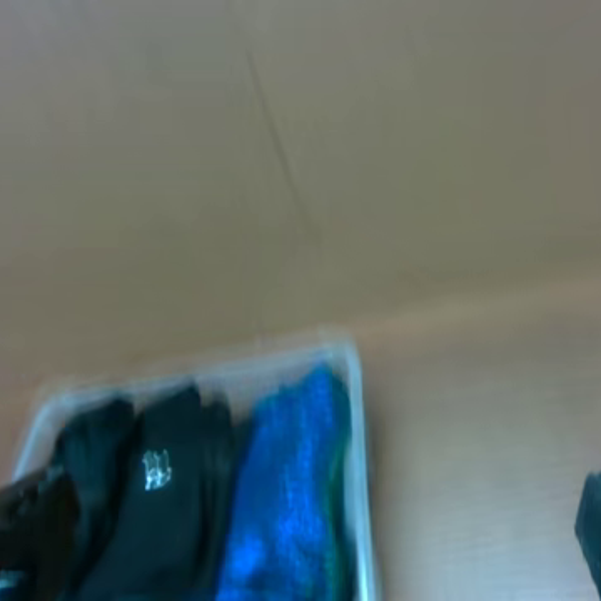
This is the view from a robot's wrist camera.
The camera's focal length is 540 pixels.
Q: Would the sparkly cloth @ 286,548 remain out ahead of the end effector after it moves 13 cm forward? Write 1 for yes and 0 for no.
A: 1
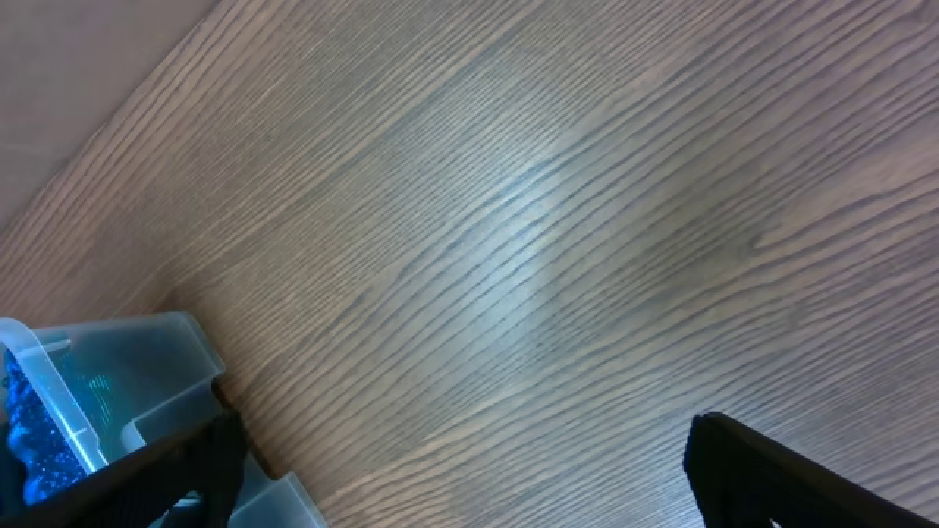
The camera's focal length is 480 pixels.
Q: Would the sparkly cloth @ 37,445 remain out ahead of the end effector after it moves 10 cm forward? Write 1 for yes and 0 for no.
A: 1
